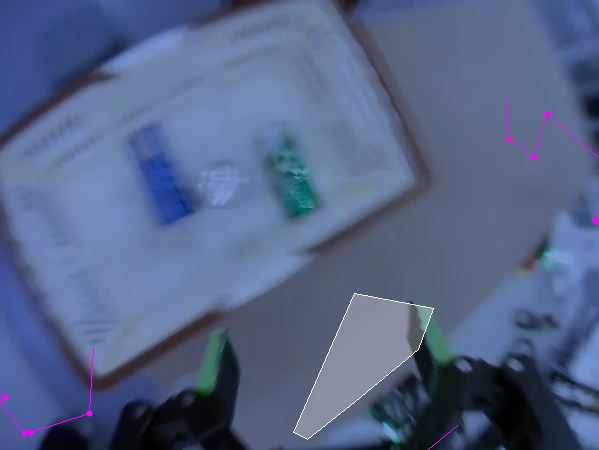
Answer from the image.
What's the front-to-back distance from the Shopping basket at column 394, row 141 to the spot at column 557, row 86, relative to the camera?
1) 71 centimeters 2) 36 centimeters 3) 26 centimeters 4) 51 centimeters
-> 2
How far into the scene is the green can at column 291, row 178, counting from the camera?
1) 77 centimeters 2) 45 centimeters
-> 2
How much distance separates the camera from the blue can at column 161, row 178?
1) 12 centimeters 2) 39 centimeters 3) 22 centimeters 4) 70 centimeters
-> 2
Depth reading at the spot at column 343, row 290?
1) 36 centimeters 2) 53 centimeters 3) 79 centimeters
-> 2
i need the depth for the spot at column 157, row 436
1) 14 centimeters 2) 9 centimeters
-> 2
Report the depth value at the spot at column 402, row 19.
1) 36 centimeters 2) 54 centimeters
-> 2
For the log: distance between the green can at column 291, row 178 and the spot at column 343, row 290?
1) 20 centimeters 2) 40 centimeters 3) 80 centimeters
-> 1
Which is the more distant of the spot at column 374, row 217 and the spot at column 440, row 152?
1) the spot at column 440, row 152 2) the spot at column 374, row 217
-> 1
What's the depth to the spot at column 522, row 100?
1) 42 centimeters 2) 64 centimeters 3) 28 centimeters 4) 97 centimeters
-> 2
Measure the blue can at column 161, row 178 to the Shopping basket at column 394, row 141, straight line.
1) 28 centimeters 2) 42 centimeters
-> 1
